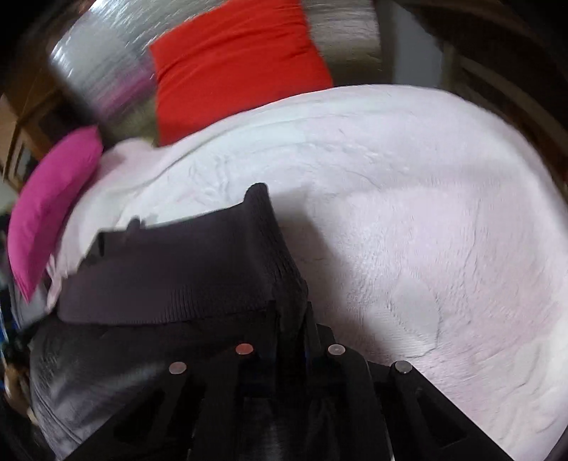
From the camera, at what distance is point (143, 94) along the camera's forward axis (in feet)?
1.456

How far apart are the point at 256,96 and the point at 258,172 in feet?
0.772

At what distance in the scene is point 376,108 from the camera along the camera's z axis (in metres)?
0.228

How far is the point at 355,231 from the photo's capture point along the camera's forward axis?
151 mm

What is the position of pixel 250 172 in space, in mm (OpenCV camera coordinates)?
(-41, -80, 223)

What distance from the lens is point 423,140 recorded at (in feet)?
0.582

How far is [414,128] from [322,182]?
0.452ft

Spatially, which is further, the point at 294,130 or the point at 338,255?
the point at 294,130

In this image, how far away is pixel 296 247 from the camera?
0.519 feet

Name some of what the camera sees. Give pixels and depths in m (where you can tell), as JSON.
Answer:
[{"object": "ribbed band", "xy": [170, 269]}, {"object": "blanket", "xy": [426, 212], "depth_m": 0.140}, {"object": "red pillow", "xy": [238, 67], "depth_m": 0.311}]

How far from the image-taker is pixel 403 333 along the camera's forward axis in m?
0.108

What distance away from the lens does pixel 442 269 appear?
0.387 feet

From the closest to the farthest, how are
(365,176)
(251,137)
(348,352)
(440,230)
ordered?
(348,352) → (440,230) → (365,176) → (251,137)

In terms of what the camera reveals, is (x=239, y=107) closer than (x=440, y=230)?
No

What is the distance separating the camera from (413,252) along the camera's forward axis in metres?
0.130

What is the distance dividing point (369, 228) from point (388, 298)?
0.172 ft

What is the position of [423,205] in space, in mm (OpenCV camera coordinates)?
(105, -33, 144)
